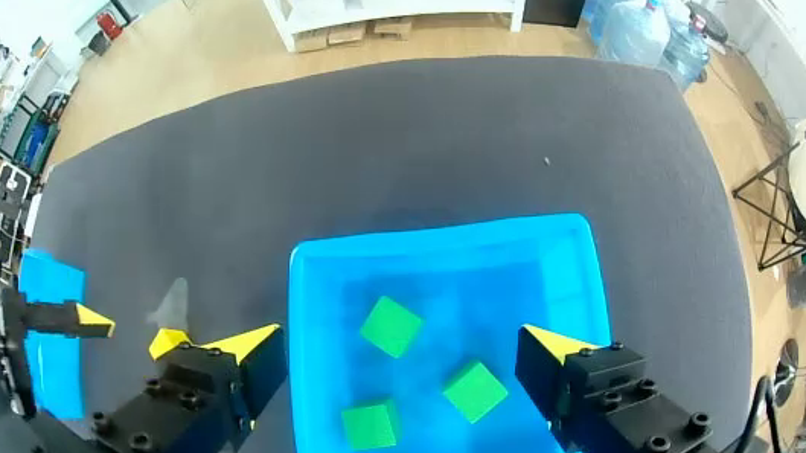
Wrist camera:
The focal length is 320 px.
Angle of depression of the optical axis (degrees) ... 70
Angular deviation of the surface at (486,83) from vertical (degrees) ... 90
